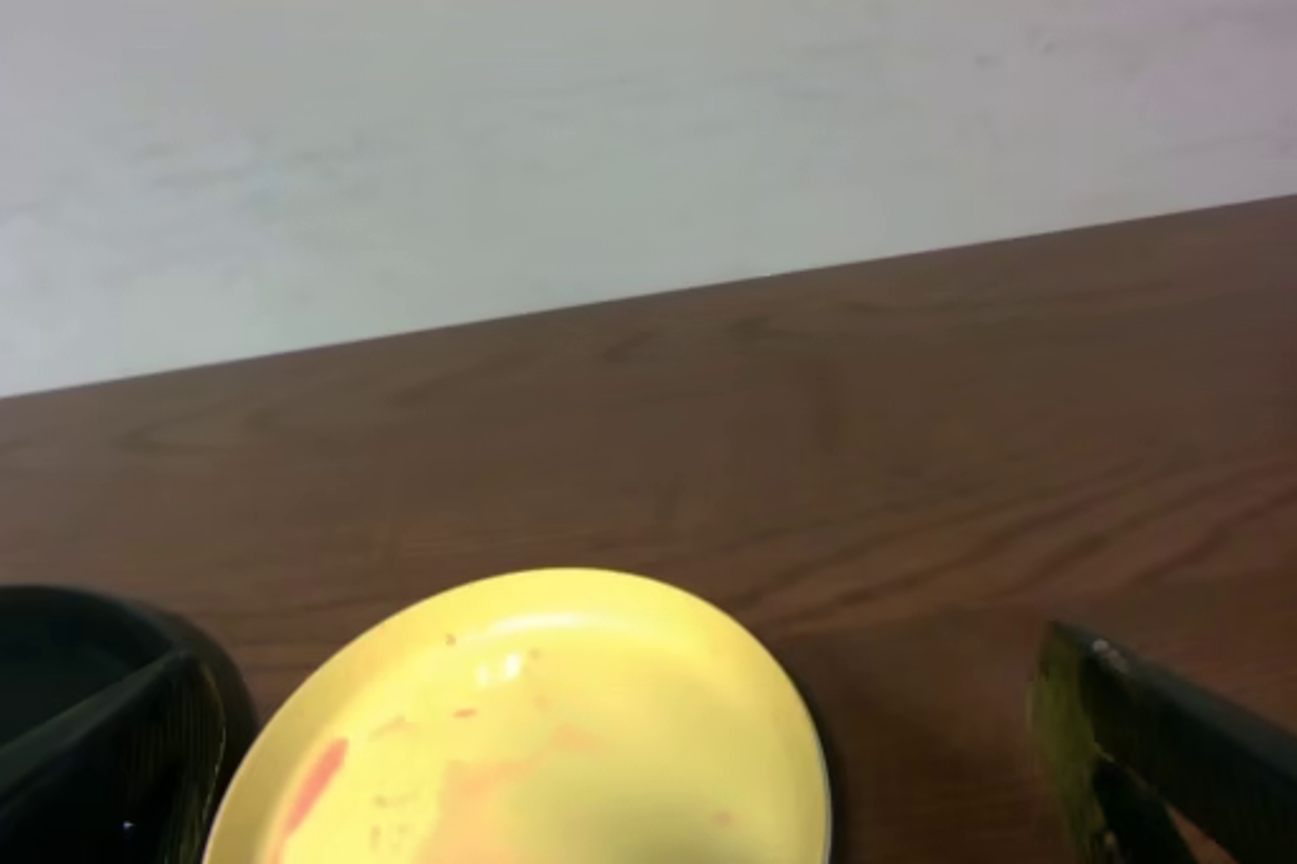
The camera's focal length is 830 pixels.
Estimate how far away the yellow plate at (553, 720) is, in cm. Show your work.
Actual size ~ 18.7 cm
Edges: (274, 717), (809, 717)
Size in the image = 809 - 274 = 535 px
Distance from the camera = focal length * actual size / size in the image = 830 * 18.7 / 535 = 29.0 cm
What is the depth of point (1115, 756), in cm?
8.1
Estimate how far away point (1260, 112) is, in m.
0.58
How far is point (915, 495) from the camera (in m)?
0.39
